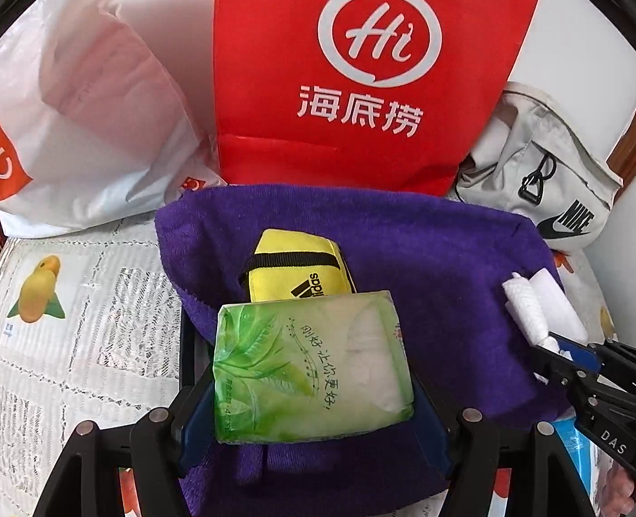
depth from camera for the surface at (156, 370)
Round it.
14 cm

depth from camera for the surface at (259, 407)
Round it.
8 cm

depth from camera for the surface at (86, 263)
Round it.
17 cm

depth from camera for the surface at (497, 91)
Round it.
16 cm

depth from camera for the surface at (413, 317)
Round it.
19 cm

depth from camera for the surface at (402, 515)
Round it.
11 cm

